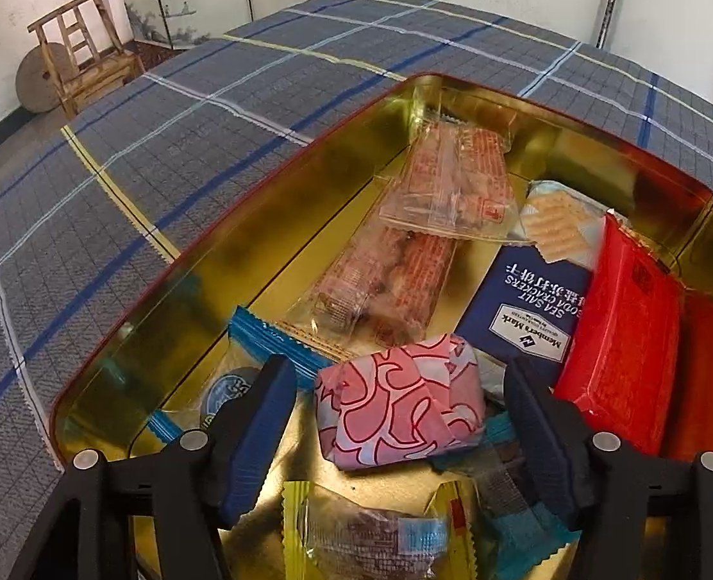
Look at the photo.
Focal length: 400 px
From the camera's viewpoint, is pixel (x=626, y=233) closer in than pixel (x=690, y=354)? nope
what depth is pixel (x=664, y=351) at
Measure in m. 0.122 m
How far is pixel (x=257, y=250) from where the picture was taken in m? 0.153 m
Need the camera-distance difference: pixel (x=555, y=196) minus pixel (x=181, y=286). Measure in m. 0.050 m
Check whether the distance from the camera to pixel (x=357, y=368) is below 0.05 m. nope
